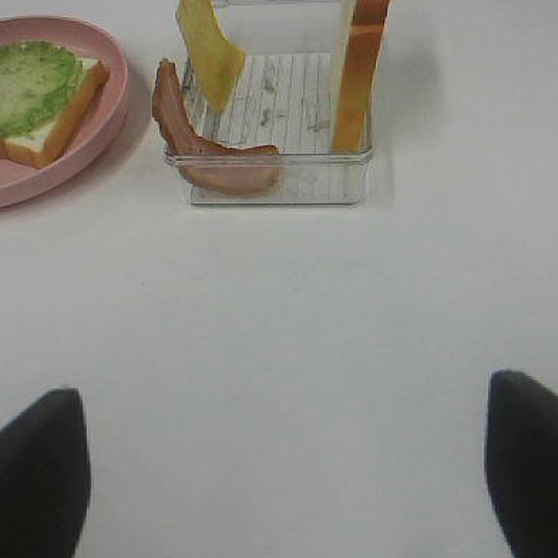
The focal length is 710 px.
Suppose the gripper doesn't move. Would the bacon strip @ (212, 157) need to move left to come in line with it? No
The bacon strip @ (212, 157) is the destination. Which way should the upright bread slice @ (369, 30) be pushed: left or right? Left
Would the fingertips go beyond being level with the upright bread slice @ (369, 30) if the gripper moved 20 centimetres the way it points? No
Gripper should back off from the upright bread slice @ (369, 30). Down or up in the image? Down
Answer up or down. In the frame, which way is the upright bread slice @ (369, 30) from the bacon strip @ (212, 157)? Up
